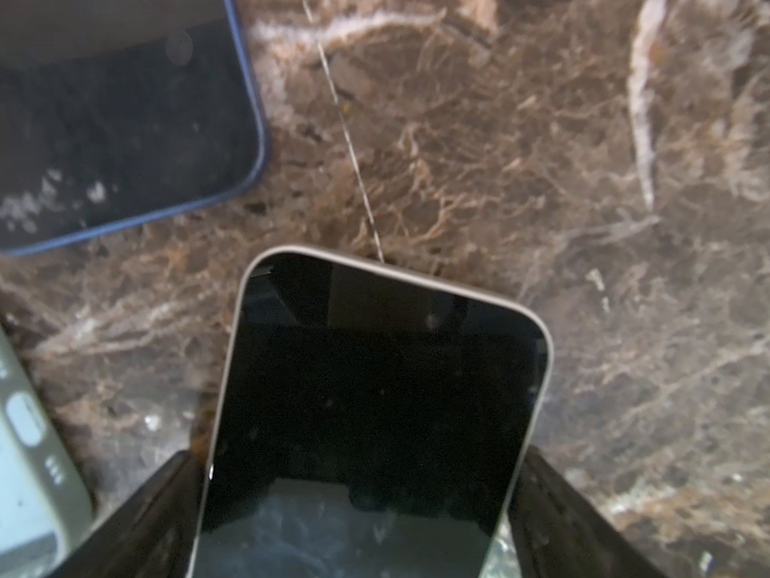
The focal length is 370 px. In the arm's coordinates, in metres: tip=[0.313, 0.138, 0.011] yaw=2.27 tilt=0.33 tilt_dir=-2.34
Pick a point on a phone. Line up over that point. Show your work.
Phone: pixel (375, 386)
Spot straight below the gripper: (350, 467)
Gap right in the picture ≈ 0.007 m
Gap up in the picture ≈ 0.023 m
Picture right, in the arm's axes = (cos(yaw), sin(yaw)) = (cos(2.27), sin(2.27)) = (-0.644, 0.765)
Picture up, in the arm's axes = (-sin(yaw), cos(yaw)) = (-0.765, -0.644)
Move = gap right × picture right + gap up × picture up = 0.007 × (-0.644, 0.765) + 0.023 × (-0.765, -0.644) = (-0.022, -0.009) m
Goal = tip + move = (0.313, 0.138) + (-0.022, -0.009) = (0.291, 0.129) m
Length of the move = √((-0.022)² + (-0.009)²) = 0.024 m
Already lined up (within 0.02 m)? 0.024 ≥ 0.02, so no
